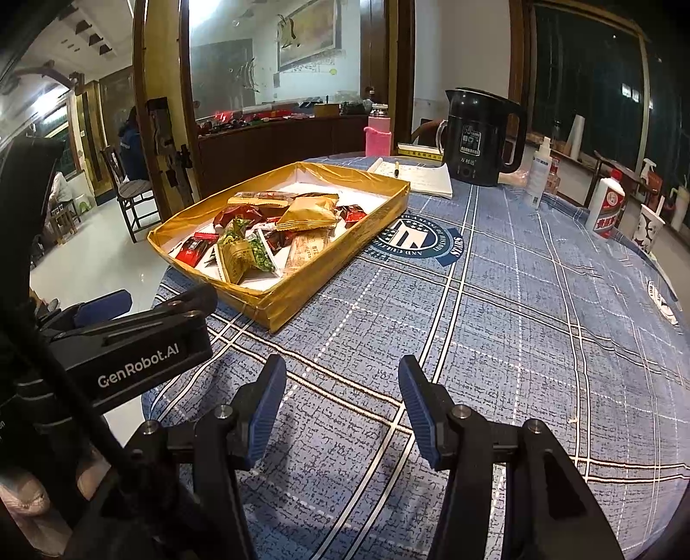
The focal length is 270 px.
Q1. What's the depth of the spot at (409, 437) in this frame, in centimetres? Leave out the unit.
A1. 14.5

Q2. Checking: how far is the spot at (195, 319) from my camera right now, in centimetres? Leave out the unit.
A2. 8.9

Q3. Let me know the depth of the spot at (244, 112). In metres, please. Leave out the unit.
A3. 1.192

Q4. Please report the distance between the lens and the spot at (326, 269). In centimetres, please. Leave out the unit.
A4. 23.1

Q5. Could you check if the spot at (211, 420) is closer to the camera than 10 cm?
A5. Yes

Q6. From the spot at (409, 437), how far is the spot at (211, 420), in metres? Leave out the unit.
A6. 0.125

